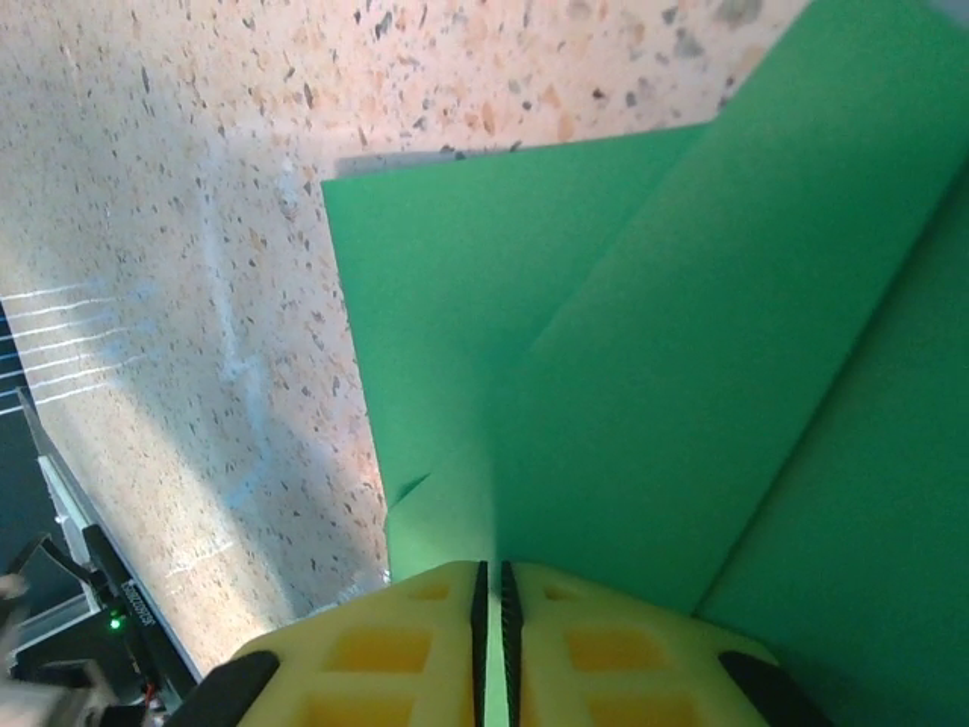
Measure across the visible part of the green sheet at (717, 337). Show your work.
Actual size: about 2.5 cm
Edges: (609, 249), (812, 413)
Size in pixels = sqrt((812 - 609)^2 + (413 - 249)^2) = 261 px
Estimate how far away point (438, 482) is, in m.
0.10
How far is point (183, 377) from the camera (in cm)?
18.5
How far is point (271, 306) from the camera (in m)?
0.13
